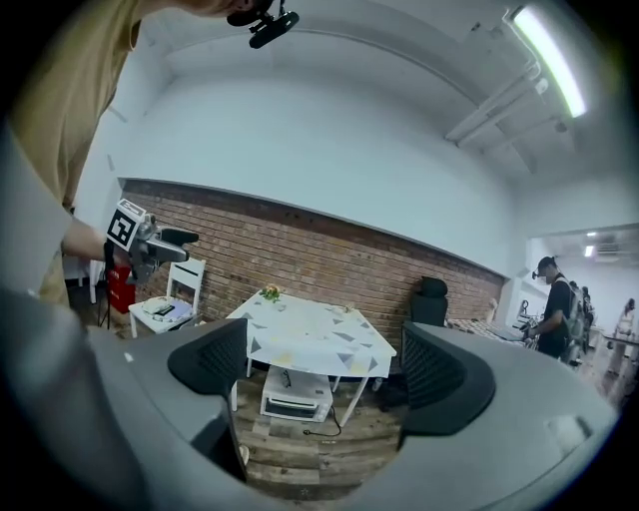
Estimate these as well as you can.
[request] camera distance: pixel <327, 129> less than pixel <307, 342>? Write 1 for yes and 0 for no.
[reply] 0
[request] Please tell me the depth of pixel <439, 135> as seen from the camera.
[reply] 45.0 inches
[request] If I'm looking through this camera, how far away is pixel <250, 244>?
[reply] 43.5 inches
[request] The table seen at <349, 349> — depth?
[reply] 22.3 inches
[request] Estimate the real-world distance between the table seen at <349, 349> and pixel <250, 244>.
[reply] 39.0 inches
[request] What distance is pixel <215, 313> from the camera at?
[reply] 41.5 inches
[request] How far away from the viewer does pixel <253, 255> sit?
[reply] 43.5 inches
